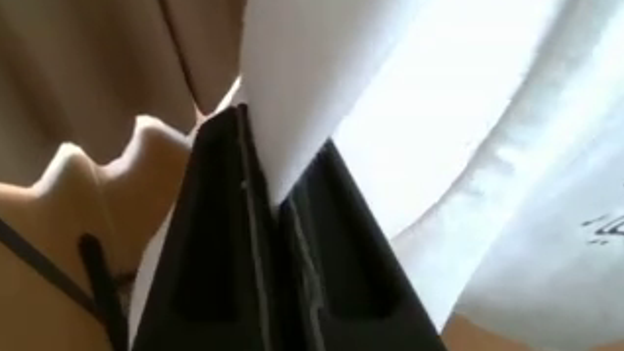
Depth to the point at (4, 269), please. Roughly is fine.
1.3 meters.

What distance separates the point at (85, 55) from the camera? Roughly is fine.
1.1 meters.

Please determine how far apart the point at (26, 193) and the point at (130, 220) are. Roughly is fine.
0.3 meters.

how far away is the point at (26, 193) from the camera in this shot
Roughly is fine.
1.4 meters.

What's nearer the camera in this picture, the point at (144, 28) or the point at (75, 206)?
The point at (144, 28).

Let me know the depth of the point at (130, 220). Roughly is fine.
1.3 meters.

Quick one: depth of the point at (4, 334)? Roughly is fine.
1.2 meters.

